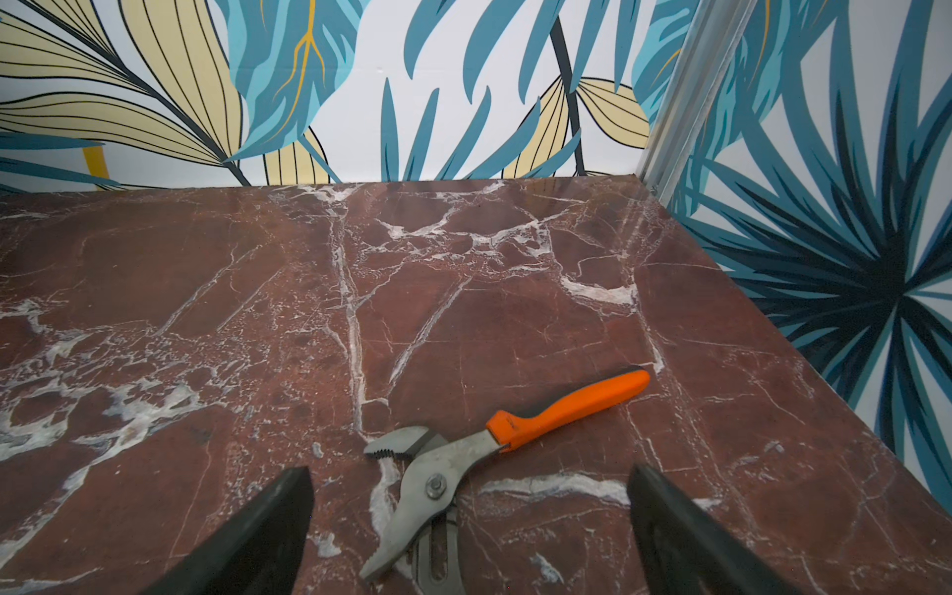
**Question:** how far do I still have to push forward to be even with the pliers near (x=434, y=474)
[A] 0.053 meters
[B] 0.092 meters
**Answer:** A

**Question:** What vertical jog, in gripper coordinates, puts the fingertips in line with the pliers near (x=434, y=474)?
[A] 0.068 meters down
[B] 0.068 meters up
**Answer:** A

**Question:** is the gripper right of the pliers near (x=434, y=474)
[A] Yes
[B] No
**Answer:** A

